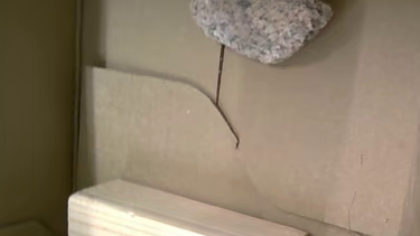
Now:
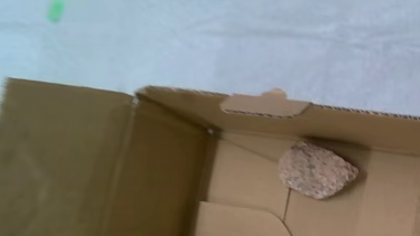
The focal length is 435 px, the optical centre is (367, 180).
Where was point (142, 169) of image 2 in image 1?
out of view
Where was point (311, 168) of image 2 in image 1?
[245, 6]
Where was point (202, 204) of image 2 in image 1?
[91, 70]
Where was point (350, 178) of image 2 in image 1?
[315, 26]
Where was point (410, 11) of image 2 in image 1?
out of view
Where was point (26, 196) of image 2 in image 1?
out of view
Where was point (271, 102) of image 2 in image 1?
out of view
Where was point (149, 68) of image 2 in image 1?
out of view
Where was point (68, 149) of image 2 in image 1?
out of view
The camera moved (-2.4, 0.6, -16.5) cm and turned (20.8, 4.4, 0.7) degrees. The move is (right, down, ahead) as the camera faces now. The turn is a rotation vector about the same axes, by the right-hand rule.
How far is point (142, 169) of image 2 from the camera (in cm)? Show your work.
In image 1: out of view, so can't triangulate
Estimated depth ≈ 34.4 cm
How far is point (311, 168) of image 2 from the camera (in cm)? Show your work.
In image 1: (245, 6)
Lens distortion: small
With the camera's turn undone = (245, 6) rotated by (-20.8, -4.4, -0.7) degrees = (217, 172)
Disparity in x = 217 - 311 = -94 px
Pixels from centre = 217 - 367 = -150 px
Depth = (focal length · move right - pixels from centre · move ahead) / disparity = (435 · (-2.4) - (-150) · (-16.5)) / (-94) = (-1044 - 2475) / (-94) = -3519 / (-94) = 37.4 cm
